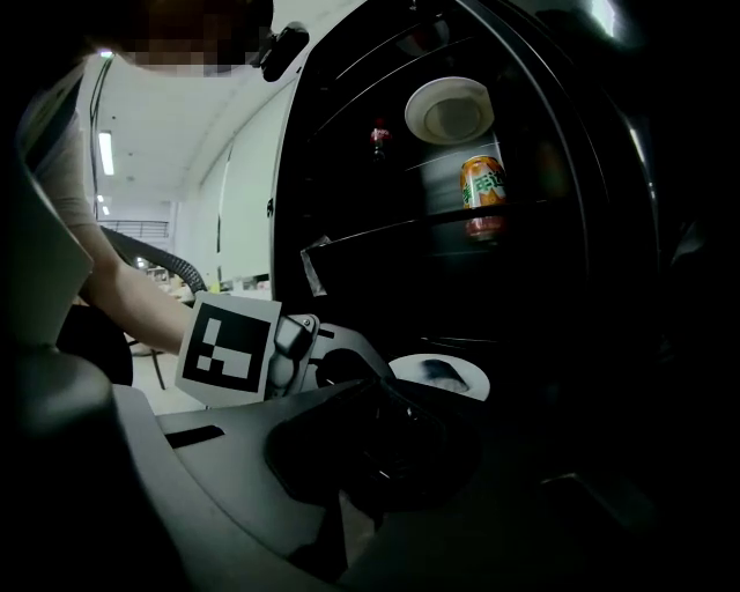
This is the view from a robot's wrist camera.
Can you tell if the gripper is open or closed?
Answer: No, the gripper's jaws are too dark and hard to make out to say whether it's open or closed.
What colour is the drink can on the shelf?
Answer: The can is mostly orange, with green and white lettering.
How far does the fridge near (346, 150) lie from the point of view of this shot? In m, please. Format: JSON
Answer: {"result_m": 0.30}
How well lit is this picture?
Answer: Much of the picture is very dark, especially the right side and the bottom, while the room at the left is brightly lit.
